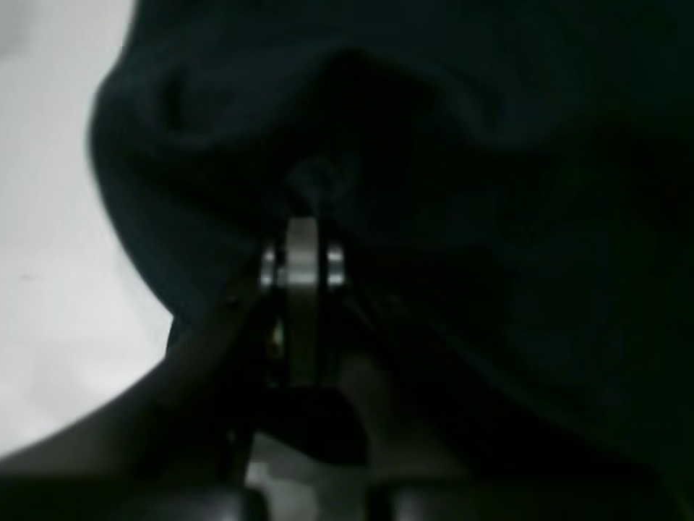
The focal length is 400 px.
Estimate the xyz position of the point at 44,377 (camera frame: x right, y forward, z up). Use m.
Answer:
(-0.111, 0.134, -0.043)

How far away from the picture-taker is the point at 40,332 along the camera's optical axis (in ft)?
0.448

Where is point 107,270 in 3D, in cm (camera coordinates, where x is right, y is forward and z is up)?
(-9.1, 14.3, -0.4)

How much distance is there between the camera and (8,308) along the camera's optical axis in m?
0.138

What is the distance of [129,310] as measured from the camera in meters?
0.141

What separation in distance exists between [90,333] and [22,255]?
0.043 meters

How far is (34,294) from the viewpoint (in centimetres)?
13.9

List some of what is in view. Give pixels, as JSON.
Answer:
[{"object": "t-shirt", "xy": [494, 218]}]

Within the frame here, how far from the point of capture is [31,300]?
13.9 cm

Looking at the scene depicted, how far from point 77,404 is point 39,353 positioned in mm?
24

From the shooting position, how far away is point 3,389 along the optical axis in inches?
5.24

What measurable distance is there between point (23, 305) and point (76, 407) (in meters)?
0.045

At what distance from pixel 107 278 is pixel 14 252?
0.040m

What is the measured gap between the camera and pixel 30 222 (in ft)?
0.471

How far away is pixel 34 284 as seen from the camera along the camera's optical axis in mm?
140
